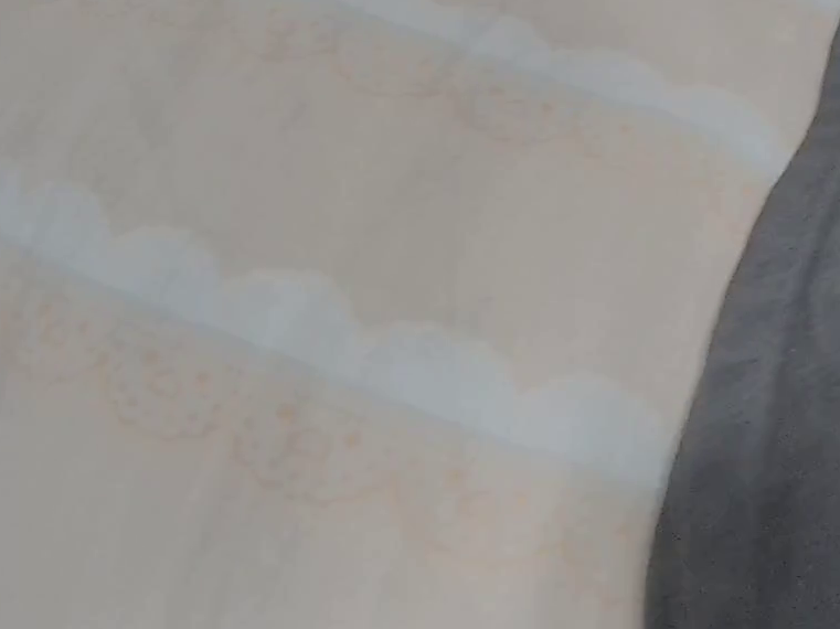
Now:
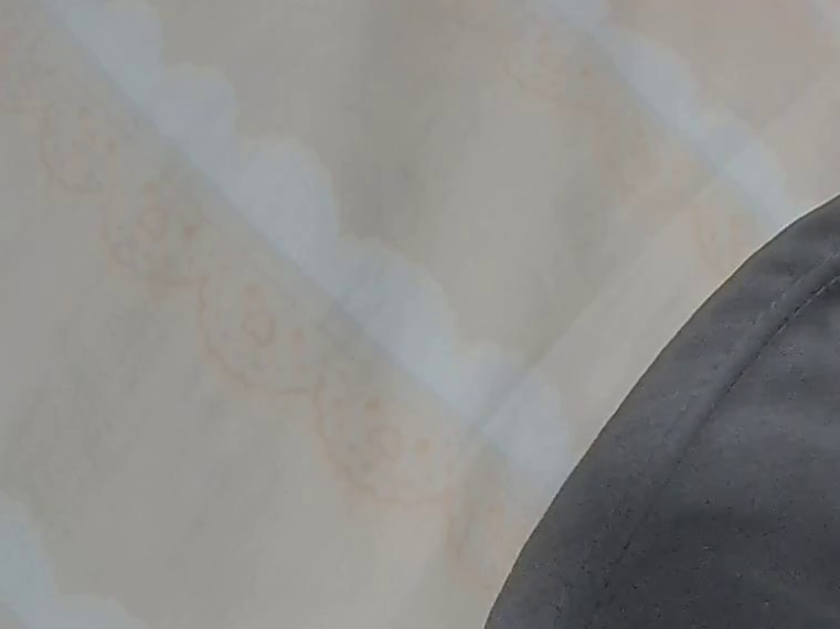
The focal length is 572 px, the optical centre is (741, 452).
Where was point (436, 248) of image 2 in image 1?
out of view
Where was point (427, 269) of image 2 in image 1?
out of view
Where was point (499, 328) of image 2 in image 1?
out of view
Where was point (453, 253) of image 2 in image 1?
out of view
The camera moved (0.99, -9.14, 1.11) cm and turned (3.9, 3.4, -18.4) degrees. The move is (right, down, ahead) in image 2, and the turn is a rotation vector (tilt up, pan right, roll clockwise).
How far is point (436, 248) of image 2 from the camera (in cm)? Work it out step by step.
Same point in image 1: out of view, so can't triangulate
Depth ≈ 9.1 cm
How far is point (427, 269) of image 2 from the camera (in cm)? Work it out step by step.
Same point in image 1: out of view, so can't triangulate
Depth ≈ 9.1 cm
